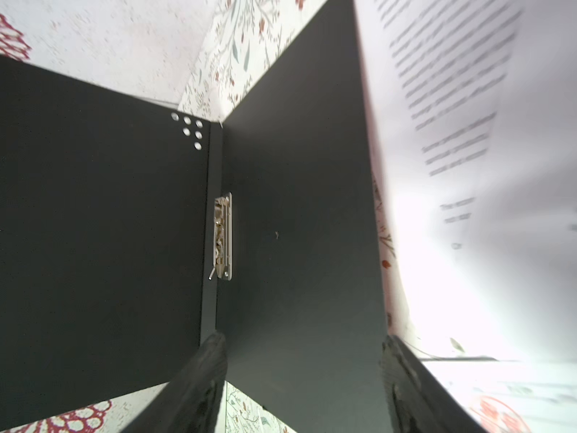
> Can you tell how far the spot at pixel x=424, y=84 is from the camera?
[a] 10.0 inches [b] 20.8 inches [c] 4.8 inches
[c]
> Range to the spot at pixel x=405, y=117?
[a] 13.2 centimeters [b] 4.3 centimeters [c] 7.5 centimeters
[a]
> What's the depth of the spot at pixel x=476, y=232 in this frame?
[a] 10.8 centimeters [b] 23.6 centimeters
[a]
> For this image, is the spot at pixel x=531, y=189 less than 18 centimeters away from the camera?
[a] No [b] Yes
[b]
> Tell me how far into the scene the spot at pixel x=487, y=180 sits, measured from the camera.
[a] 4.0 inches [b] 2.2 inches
[a]
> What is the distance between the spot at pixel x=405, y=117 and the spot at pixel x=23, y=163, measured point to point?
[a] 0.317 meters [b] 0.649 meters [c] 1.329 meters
[a]
